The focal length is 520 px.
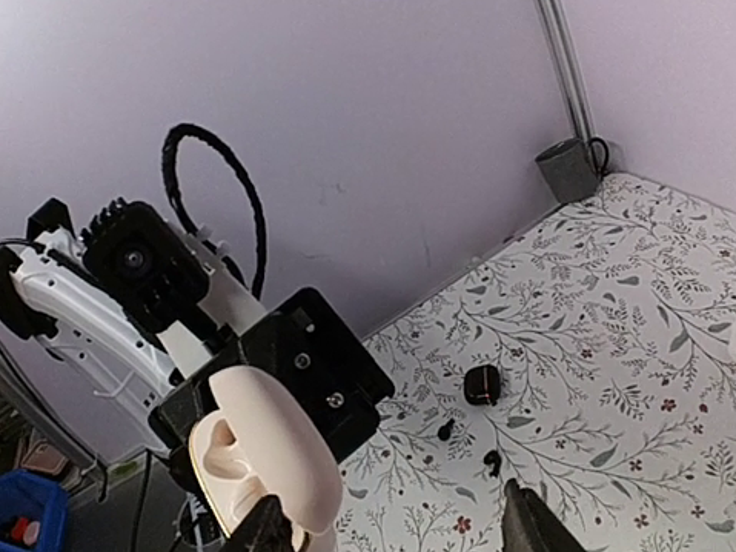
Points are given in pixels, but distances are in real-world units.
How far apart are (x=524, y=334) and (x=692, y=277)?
0.24 meters

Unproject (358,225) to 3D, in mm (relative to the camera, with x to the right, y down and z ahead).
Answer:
(-14, -77, 792)

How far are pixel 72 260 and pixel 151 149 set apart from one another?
29.4 cm

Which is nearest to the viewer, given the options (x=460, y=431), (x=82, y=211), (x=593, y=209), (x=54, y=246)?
(x=54, y=246)

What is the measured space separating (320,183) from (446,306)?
0.844 ft

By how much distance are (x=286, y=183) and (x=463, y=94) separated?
1.004ft

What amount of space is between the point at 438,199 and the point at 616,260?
29.7 cm

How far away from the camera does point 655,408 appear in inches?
19.18

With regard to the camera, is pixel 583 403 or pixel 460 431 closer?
pixel 583 403

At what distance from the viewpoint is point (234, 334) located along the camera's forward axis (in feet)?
0.78

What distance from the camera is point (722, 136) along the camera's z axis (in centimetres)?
58.6

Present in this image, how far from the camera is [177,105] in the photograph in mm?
626

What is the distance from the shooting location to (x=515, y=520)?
3.37 inches

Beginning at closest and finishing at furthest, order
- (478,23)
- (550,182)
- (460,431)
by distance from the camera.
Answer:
1. (460,431)
2. (478,23)
3. (550,182)

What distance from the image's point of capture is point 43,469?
2.663 ft

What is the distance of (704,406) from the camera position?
0.46 m

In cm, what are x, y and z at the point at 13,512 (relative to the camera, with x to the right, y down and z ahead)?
(-62.6, 42.3, 71.7)

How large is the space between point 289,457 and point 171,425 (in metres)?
0.10

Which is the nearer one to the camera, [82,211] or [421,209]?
[82,211]

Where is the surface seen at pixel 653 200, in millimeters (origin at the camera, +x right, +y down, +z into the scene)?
(454, -116, 743)

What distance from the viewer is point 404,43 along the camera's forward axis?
703 mm

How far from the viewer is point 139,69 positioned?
590mm

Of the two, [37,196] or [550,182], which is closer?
[37,196]
